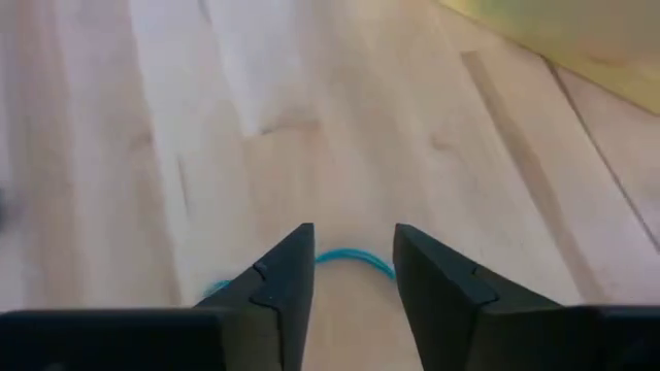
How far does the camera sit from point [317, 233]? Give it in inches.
6.5 in

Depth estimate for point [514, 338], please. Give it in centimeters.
5.1 cm

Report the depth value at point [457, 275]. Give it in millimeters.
71 mm

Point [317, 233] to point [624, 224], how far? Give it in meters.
0.150 m

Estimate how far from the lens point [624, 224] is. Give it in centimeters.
16.3 cm

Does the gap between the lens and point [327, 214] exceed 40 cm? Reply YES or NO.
NO

